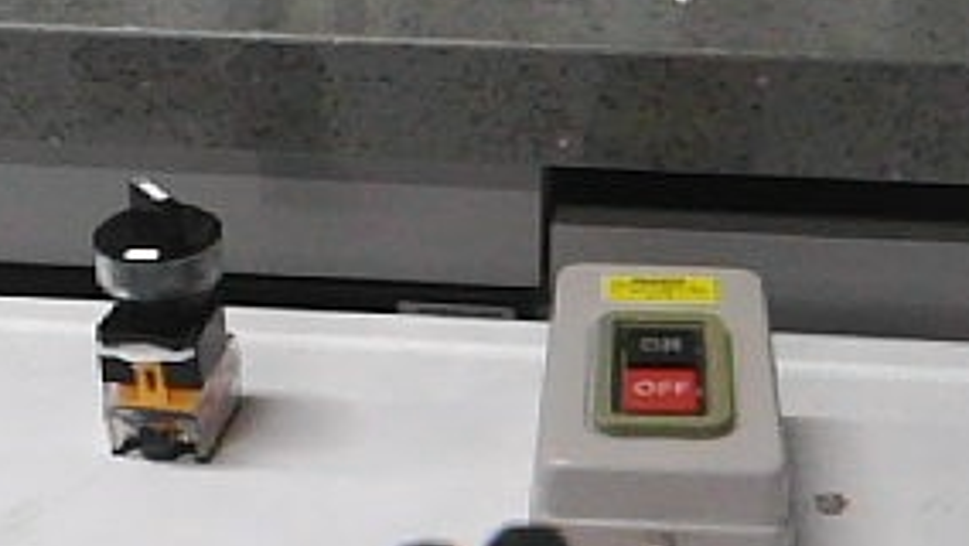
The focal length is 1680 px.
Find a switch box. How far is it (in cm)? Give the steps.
Location: (660, 452)
Endpoints: (539, 446), (788, 458)
Span in pixels = sqrt((788 - 539)^2 + (458 - 446)^2) = 249 px
Actual span: about 5.6 cm
Depth = focal length * actual span / span in pixels = 1680 * 5.6 / 249 = 37.8 cm
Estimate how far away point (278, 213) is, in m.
0.55
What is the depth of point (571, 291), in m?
0.45
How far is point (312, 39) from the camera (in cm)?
50.6
